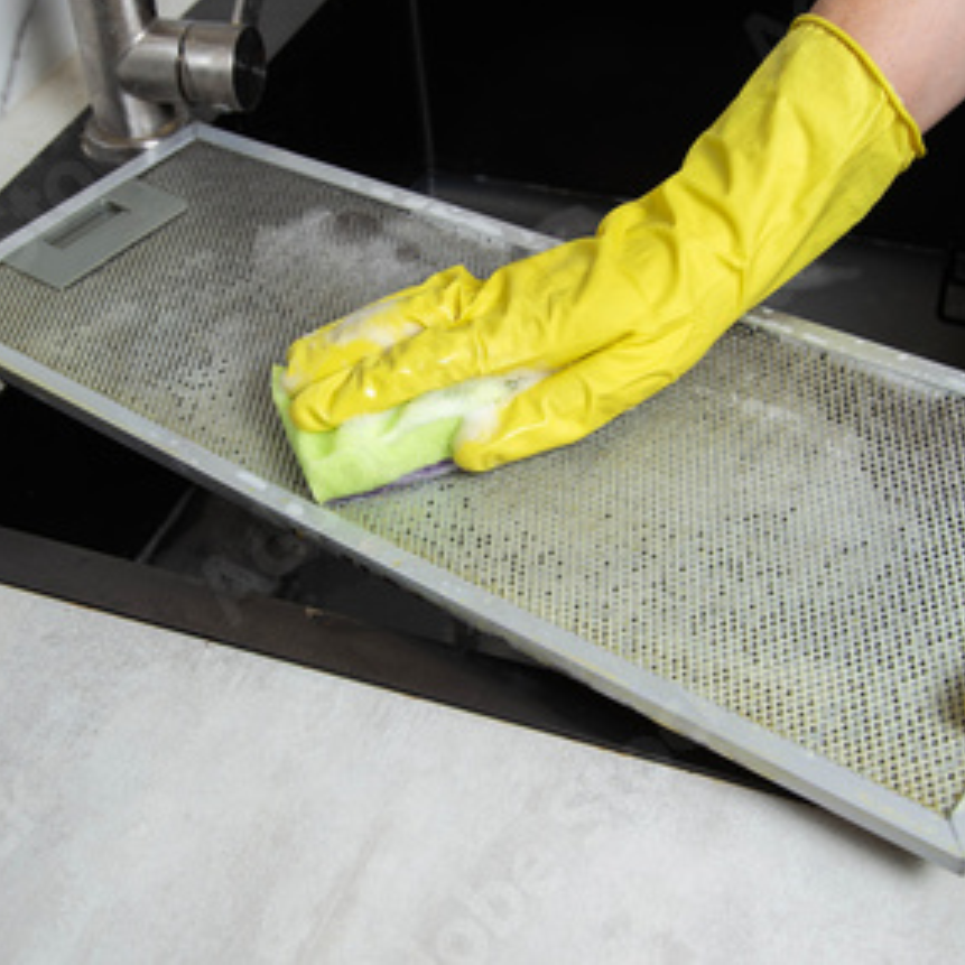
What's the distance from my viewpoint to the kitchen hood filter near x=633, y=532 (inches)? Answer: 27.2
